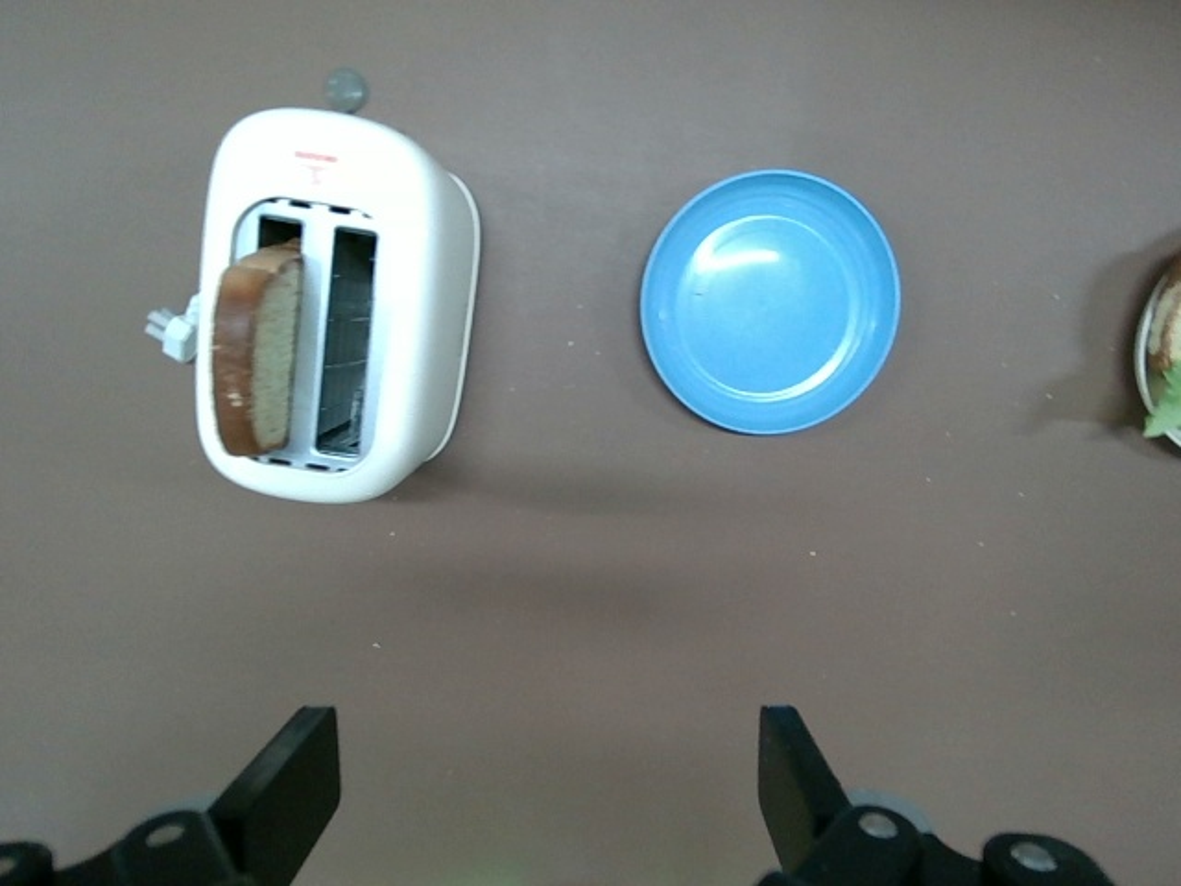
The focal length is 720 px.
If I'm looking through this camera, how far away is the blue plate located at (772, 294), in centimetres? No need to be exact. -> About 56 centimetres
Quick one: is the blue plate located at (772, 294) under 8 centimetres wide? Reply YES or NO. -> NO
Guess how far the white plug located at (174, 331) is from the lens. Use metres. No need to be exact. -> About 0.53 metres
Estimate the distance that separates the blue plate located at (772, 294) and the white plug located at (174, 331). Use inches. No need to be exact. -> About 18 inches
